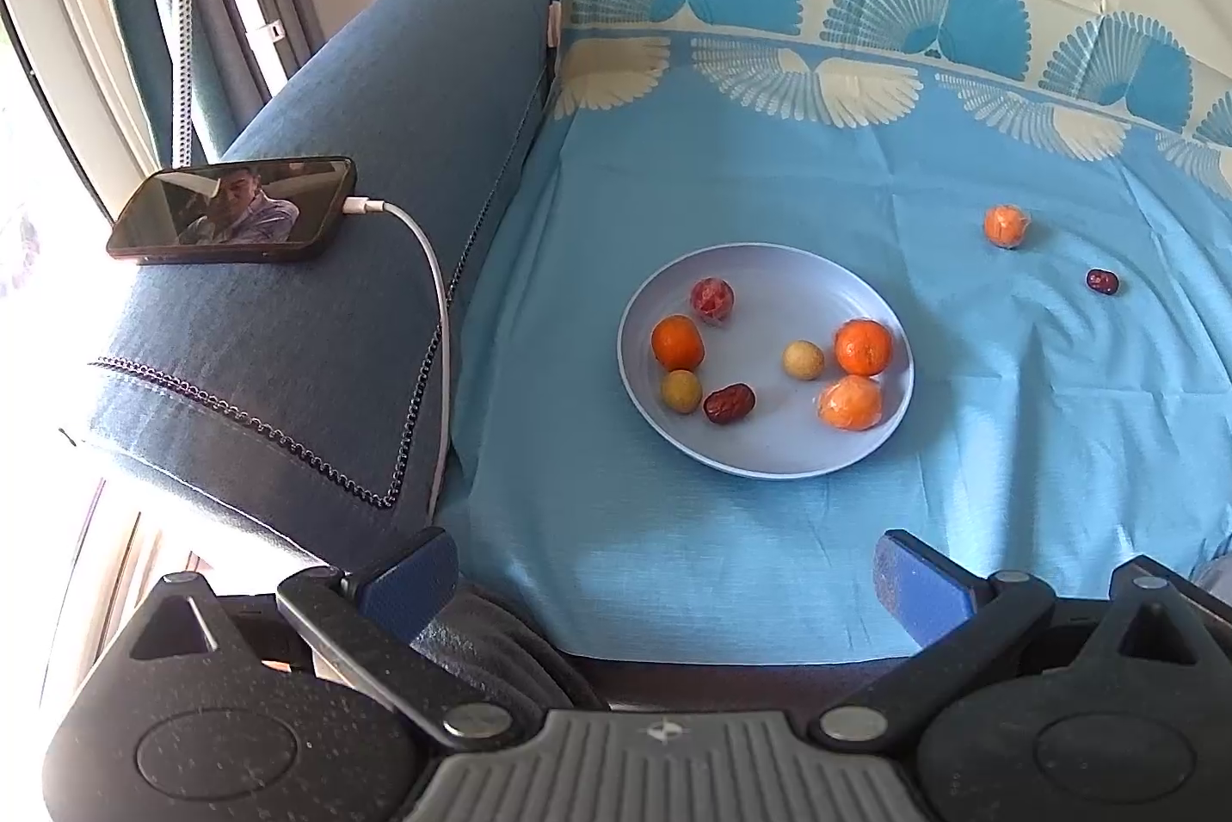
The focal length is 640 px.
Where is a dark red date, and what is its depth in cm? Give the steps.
Location: (729, 404)
Endpoints: (705, 414), (754, 394)
Span in pixels = sqrt((754 - 705)^2 + (414 - 394)^2) = 53 px
True span ≈ 3.3 cm
Depth = focal length * true span / span in pixels = 640 * 3.3 / 53 = 39.8 cm
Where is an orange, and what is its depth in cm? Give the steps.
Location: (676, 343)
Endpoints: (663, 318), (690, 371)
Span in pixels = sqrt((690 - 663)^2 + (371 - 318)^2) = 59 px
True span ≈ 3.7 cm
Depth = focal length * true span / span in pixels = 640 * 3.7 / 59 = 40.1 cm
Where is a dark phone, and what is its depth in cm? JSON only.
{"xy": [269, 210], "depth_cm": 28.7}
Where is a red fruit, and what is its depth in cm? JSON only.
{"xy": [710, 296], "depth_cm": 43.2}
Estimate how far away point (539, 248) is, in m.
0.477
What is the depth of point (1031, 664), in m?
0.081
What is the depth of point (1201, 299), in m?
0.469
